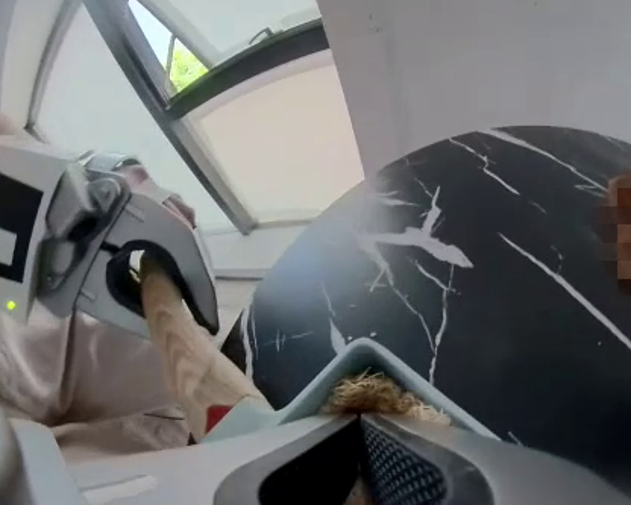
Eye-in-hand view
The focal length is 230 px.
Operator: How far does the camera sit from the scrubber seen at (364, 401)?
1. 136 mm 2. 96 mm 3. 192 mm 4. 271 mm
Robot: 2. 96 mm
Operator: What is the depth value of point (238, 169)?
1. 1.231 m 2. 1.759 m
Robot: 1. 1.231 m
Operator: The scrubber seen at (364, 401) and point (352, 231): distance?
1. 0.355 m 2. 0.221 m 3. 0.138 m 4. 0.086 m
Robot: 3. 0.138 m
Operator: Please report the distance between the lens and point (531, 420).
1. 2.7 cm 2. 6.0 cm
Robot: 2. 6.0 cm
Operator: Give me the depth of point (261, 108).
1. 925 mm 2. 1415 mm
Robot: 1. 925 mm
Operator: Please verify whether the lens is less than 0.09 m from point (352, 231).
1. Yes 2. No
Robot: 2. No
